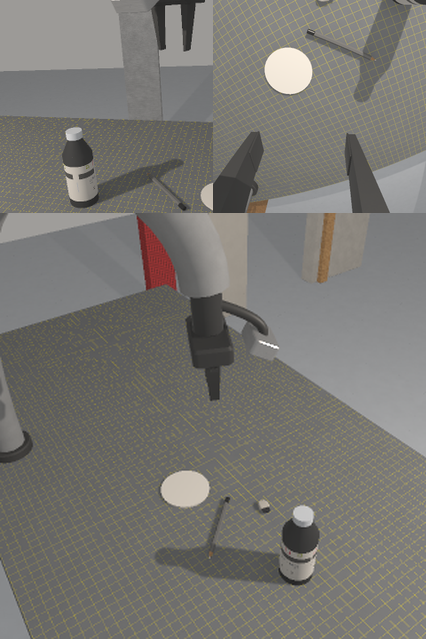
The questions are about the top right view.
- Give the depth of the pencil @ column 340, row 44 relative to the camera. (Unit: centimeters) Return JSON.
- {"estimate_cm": 33}
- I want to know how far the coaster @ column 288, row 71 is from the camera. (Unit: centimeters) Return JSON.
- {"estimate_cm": 36}
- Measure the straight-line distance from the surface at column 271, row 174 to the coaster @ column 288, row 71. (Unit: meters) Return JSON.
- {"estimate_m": 0.32}
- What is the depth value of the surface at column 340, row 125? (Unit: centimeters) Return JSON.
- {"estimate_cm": 42}
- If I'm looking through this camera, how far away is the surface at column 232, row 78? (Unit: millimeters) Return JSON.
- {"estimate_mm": 375}
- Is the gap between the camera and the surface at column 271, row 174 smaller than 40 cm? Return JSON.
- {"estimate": false}
